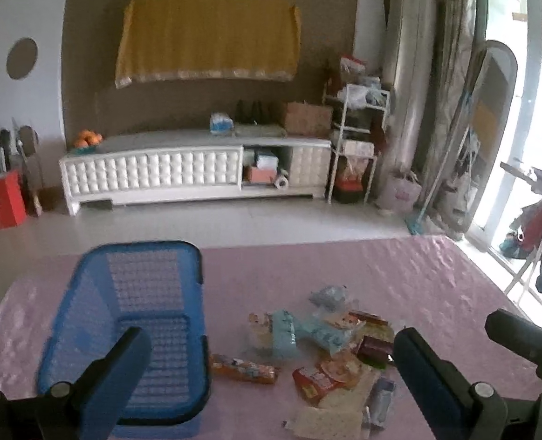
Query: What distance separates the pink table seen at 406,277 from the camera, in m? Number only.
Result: 0.563
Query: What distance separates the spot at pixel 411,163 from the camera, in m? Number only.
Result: 1.921
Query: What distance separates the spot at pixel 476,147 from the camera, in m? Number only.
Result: 2.127
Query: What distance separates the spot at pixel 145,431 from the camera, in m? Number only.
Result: 0.219
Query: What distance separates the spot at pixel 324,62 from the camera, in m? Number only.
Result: 1.785
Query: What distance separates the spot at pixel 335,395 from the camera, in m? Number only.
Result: 0.318
